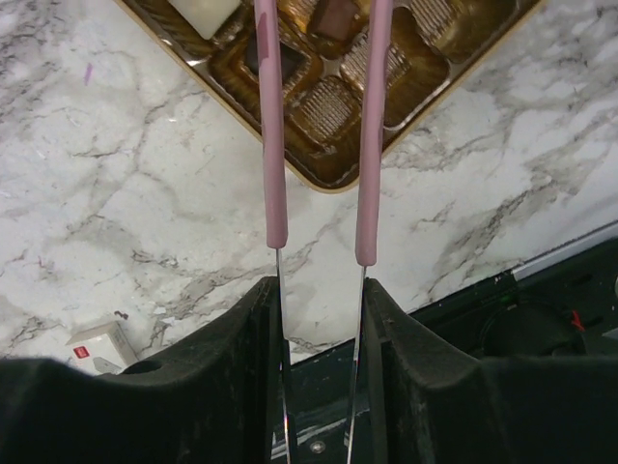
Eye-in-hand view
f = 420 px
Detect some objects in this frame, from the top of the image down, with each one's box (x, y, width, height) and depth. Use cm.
1. gold plastic chocolate tray: [116, 0, 428, 192], 23.8 cm
2. brown chocolate: [244, 34, 60, 48], 22.0 cm
3. white plastic box: [67, 322, 70, 53], 27.9 cm

